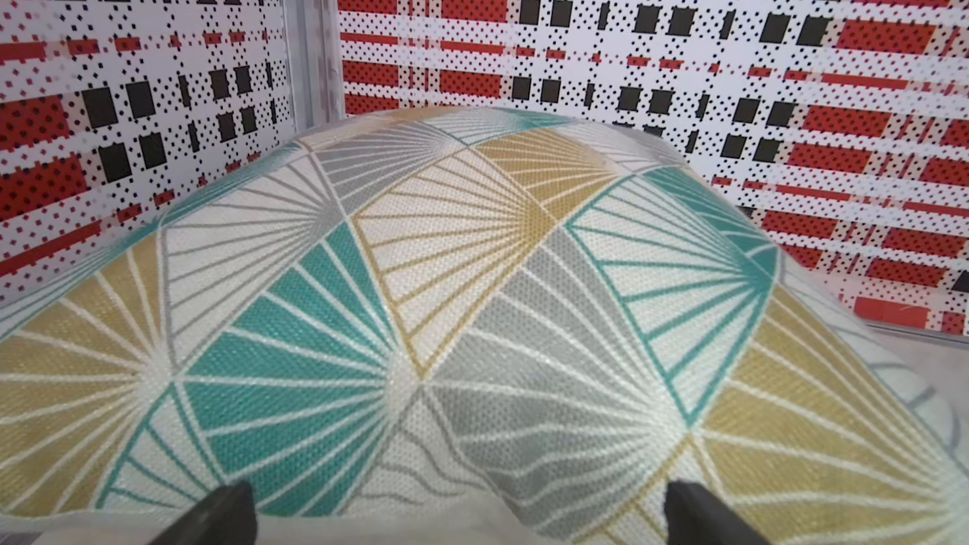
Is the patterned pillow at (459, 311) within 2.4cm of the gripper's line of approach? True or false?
True

